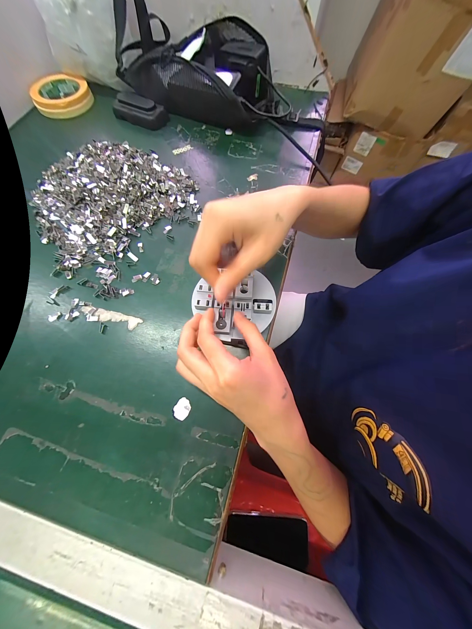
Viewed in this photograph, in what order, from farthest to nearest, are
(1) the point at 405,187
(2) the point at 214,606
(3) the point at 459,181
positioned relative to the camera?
(1) the point at 405,187 > (3) the point at 459,181 > (2) the point at 214,606

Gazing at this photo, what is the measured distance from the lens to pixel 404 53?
0.758 m

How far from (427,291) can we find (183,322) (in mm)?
254

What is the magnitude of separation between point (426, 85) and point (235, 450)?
1.514m

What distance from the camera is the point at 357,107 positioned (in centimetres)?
94.2

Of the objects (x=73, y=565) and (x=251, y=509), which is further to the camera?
(x=251, y=509)

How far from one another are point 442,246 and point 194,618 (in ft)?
1.282

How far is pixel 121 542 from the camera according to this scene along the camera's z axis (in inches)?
7.14

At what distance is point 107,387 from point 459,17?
4.934 feet

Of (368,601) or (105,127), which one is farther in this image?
(105,127)

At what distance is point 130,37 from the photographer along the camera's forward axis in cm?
38.4

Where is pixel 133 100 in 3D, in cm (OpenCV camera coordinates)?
(-19.3, -40.5, 38.4)

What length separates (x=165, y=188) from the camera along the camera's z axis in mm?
322

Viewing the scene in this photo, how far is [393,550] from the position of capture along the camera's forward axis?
0.171m

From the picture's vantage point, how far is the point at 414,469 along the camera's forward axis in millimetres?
156

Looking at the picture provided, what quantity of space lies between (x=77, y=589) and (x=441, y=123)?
180.8cm

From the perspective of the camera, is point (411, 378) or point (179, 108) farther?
point (179, 108)

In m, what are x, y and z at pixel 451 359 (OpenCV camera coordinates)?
(0.161, 0.033, 0.152)

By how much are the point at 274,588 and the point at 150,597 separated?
11.1 centimetres

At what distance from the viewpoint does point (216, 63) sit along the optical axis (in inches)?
14.03

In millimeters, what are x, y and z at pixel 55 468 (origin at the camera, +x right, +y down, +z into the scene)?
(-180, 153, 202)

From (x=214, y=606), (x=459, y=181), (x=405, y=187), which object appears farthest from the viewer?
(x=405, y=187)

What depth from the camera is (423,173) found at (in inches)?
9.22
